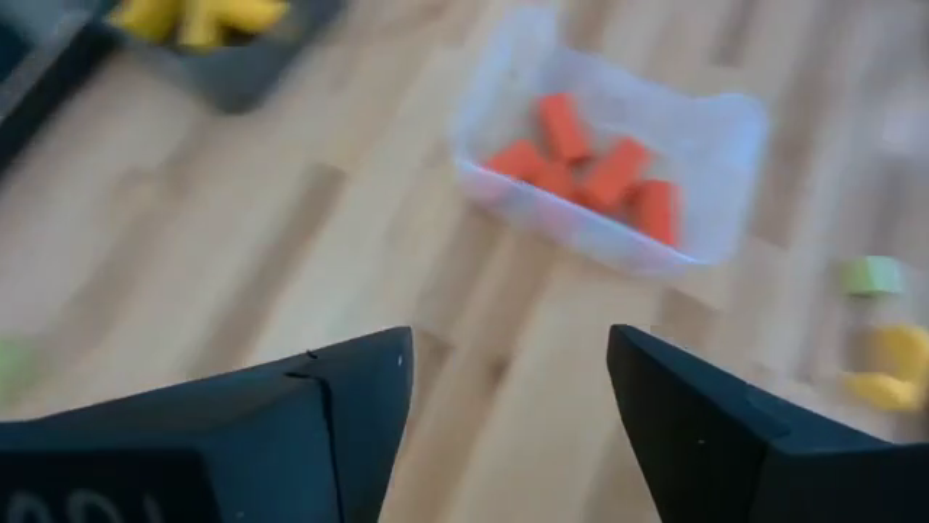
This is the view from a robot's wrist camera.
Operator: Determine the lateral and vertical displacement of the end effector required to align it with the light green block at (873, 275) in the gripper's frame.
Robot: 322 millimetres to the right and 82 millimetres down
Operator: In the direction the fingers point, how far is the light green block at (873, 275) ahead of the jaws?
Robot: roughly 263 millimetres
